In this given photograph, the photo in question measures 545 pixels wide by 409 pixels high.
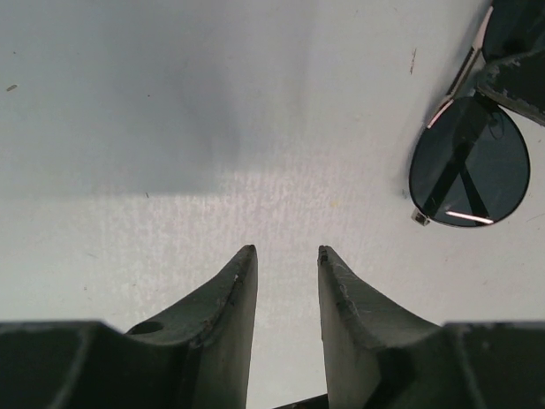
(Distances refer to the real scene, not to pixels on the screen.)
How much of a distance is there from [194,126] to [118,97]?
28 mm

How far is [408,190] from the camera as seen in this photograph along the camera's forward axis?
204 millimetres

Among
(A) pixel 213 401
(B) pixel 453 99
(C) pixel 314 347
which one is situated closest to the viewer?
(A) pixel 213 401

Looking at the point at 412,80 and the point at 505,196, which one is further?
the point at 505,196

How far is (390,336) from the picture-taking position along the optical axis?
65mm

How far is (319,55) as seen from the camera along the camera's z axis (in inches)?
5.92

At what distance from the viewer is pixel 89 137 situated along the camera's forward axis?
0.138 metres

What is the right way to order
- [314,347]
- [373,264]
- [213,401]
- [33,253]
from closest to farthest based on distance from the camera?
[213,401]
[33,253]
[373,264]
[314,347]

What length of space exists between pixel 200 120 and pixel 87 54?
0.139 ft

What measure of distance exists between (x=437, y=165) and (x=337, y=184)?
5.4 cm

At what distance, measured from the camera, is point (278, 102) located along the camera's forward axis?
0.508 feet

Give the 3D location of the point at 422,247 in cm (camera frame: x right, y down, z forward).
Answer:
(9.4, 2.7, 23.3)

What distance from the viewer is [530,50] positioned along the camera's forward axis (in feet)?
0.541

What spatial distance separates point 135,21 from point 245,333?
104mm

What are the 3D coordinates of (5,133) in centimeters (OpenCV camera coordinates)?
(-8.8, -2.3, 12.9)

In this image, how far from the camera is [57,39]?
121 mm

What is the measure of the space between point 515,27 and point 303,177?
11.6cm

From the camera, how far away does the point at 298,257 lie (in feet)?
0.662

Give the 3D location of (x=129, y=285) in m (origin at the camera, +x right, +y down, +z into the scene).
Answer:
(-0.065, 0.037, 0.175)

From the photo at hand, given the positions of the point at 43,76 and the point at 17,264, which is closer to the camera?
the point at 43,76

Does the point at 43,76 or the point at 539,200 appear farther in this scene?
the point at 539,200

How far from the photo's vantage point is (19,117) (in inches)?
5.04

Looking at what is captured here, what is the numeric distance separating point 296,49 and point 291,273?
4.48 inches
